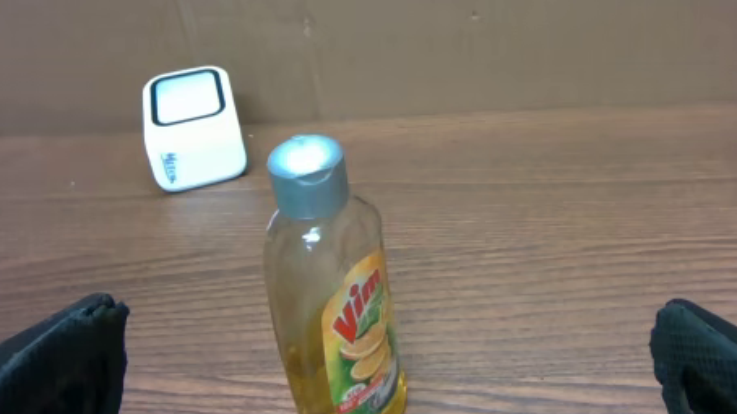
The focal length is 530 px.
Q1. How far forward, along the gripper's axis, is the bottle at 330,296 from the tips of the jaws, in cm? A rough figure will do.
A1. 10 cm.

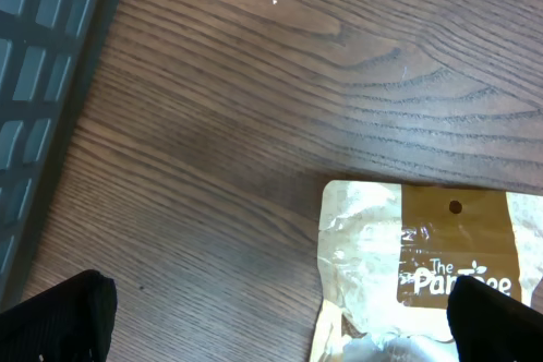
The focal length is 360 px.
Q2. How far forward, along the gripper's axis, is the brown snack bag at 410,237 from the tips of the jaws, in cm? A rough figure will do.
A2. 8 cm.

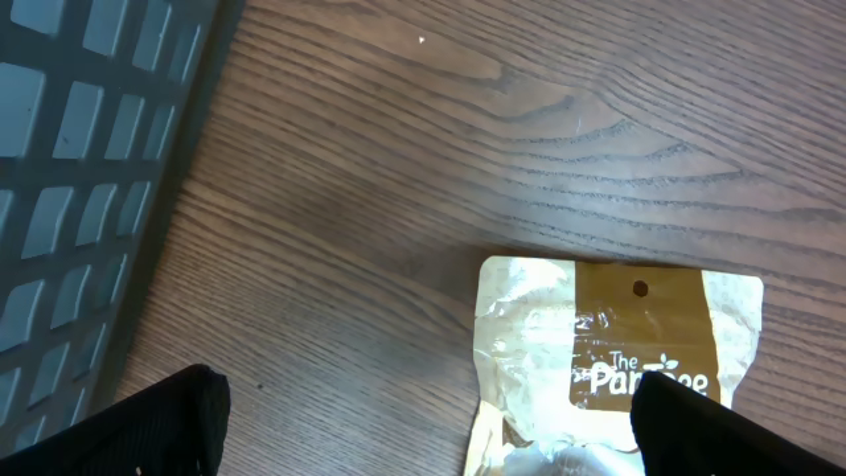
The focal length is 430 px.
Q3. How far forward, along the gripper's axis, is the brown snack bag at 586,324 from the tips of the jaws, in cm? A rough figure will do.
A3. 8 cm.

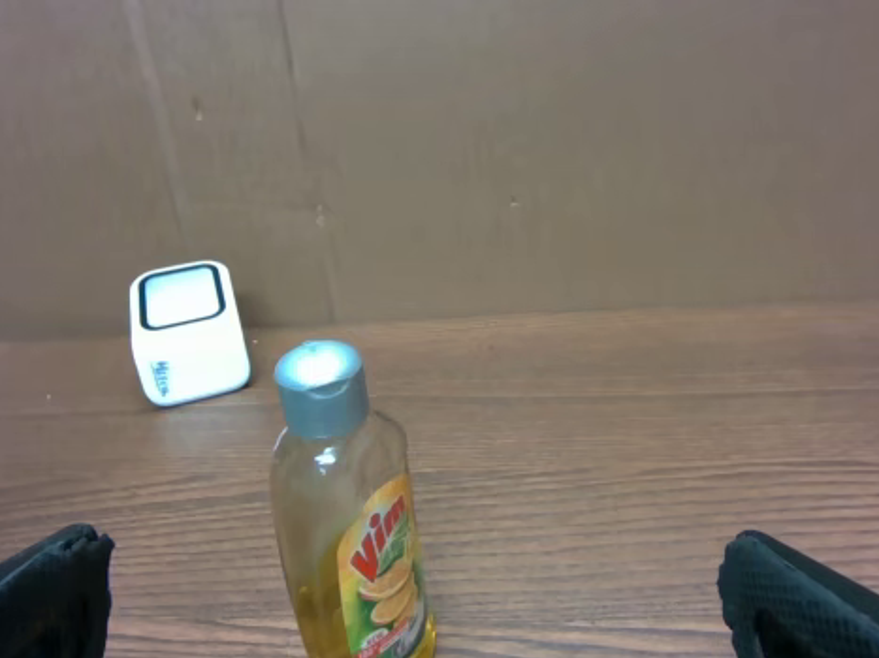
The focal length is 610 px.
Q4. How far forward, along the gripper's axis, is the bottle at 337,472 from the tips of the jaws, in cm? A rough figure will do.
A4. 10 cm.

